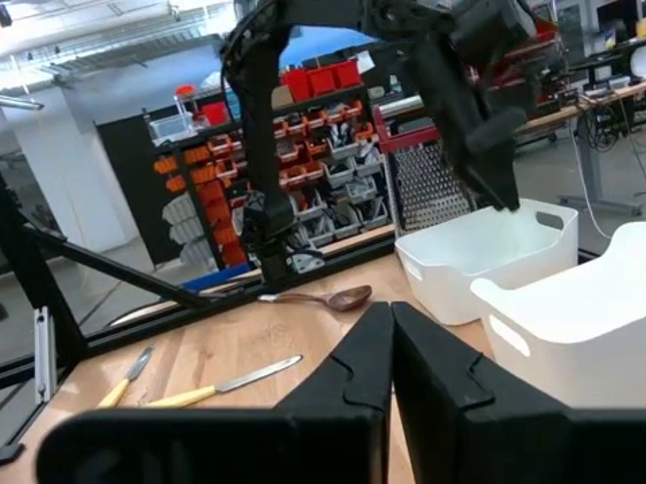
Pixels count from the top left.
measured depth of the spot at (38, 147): 473.2 centimetres
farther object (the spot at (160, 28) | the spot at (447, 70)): the spot at (160, 28)
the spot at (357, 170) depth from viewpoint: 240.6 centimetres
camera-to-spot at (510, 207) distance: 48.1 centimetres
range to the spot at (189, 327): 75.2 centimetres
